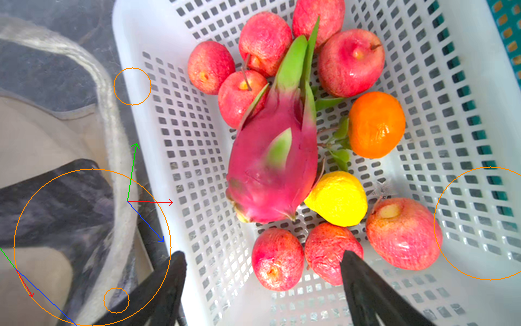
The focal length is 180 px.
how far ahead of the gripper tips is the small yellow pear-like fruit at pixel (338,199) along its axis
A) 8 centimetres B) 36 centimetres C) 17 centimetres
A) 8 centimetres
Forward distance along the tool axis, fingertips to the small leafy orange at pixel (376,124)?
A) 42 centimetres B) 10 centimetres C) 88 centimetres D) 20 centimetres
B) 10 centimetres
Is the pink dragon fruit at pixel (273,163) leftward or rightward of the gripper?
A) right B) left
A) right
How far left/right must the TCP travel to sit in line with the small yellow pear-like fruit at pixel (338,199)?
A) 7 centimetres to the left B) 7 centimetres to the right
B) 7 centimetres to the right
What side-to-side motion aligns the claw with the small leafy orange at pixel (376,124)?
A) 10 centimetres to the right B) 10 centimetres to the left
A) 10 centimetres to the right
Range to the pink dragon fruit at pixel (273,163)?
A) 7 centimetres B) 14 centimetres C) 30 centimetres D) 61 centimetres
B) 14 centimetres
